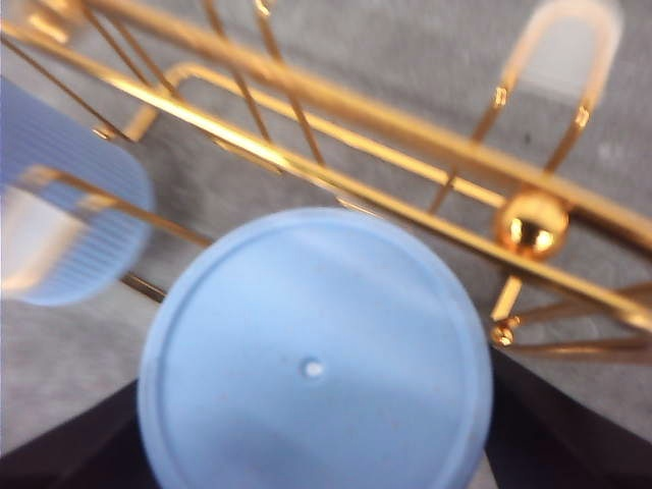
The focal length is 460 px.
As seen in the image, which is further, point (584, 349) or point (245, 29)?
point (245, 29)

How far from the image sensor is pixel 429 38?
264mm

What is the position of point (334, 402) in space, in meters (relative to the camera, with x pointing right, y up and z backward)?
(0.000, -0.028, -0.079)

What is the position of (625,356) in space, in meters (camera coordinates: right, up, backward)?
(0.131, -0.051, -0.209)

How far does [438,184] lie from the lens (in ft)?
0.793

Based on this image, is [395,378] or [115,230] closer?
[395,378]

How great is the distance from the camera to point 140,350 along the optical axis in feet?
0.795

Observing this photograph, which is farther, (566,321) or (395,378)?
(566,321)

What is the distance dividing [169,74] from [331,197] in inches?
5.06

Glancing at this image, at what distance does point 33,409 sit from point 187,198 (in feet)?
0.448

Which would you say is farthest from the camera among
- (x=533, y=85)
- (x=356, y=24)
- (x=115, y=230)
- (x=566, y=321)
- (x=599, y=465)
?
(x=356, y=24)

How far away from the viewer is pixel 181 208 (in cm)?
25.8

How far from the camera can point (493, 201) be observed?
0.773 feet

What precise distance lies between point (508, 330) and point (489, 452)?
3.84 inches

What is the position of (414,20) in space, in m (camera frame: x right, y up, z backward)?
(0.046, 0.129, -0.268)

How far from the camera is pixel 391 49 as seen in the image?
0.265 meters

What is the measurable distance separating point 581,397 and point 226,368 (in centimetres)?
18.9

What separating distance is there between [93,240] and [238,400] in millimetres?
138

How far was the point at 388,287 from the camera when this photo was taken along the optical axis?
0.084 meters

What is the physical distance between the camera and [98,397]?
239mm

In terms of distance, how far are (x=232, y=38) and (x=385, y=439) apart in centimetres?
26.8

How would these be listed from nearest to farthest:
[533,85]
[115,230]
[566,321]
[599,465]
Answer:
[599,465] → [115,230] → [566,321] → [533,85]

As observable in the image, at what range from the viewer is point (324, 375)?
0.265ft
